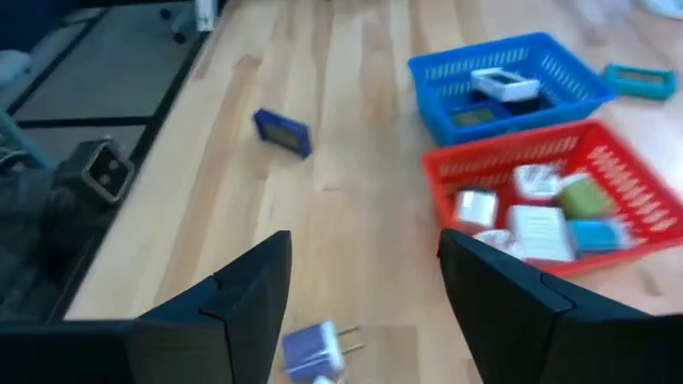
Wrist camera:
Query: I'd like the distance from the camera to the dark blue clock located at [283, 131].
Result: Looks like 13.6 inches.
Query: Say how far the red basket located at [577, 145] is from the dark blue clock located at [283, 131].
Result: Looks like 10.4 inches.
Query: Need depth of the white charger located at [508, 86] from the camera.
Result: Its depth is about 12.6 inches.
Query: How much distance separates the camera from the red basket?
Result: 11.5 inches from the camera.
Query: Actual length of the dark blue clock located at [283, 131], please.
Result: It measures roughly 2.6 inches.
